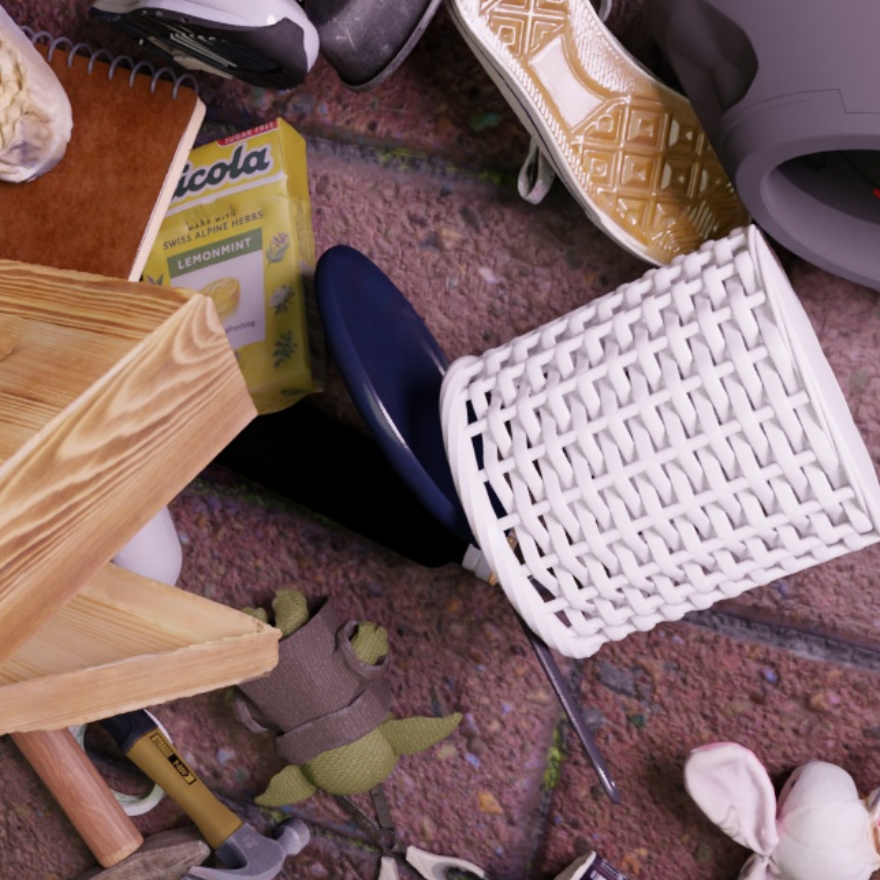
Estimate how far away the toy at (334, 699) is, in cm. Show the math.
Opposite edges: (237, 712), (461, 714)
Actual size across the view ≈ 15.8 cm
Size in the image = √((461 - 237)² + (714 - 712)²) = 224 px
Focal length ≈ 1250 px
Distance = focal length · actual size / size in the image = 1250 · 15.8 / 224 = 88.2 cm
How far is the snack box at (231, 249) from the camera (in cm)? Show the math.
Opposite edges: (238, 132), (261, 414)
Actual size across the view ≈ 18.4 cm
Size in the image = √((261 - 238)² + (414 - 132)²) = 283 px
Distance = focal length · actual size / size in the image = 1250 · 18.4 / 283 = 81.3 cm
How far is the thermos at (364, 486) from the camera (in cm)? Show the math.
Opposite edges: (229, 444), (482, 569)
Actual size across the view ≈ 18.9 cm
Size in the image = √((482 - 229)² + (569 - 444)²) = 282 px
Distance = focal length · actual size / size in the image = 1250 · 18.9 / 282 = 83.8 cm
